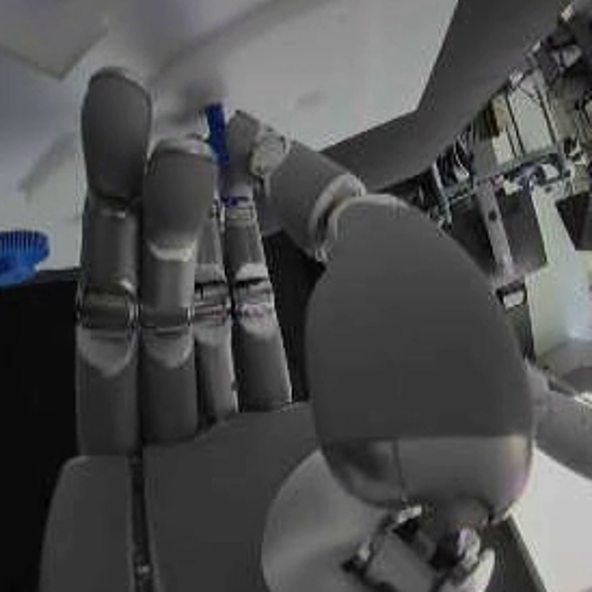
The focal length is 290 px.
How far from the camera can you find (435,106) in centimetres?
23.6

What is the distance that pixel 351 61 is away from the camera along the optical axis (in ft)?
0.40

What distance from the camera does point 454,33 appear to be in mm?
127

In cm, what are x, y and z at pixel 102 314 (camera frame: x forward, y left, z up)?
(6.9, 5.2, -0.6)

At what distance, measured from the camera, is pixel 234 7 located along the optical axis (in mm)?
73

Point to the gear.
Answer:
(3, 258)

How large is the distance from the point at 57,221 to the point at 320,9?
0.649 feet

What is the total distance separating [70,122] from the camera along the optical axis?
0.282 ft

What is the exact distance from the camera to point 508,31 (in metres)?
0.13

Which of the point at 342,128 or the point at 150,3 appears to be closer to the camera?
the point at 150,3

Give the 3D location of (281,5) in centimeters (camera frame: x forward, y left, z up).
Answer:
(7.8, 0.4, 7.8)

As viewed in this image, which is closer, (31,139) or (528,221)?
(31,139)

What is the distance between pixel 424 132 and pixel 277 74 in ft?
0.86

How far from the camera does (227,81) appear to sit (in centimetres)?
10.5

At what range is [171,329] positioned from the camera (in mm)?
82

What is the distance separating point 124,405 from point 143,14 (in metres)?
0.09

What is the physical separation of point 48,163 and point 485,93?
1.185 feet

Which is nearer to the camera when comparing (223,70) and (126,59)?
(126,59)
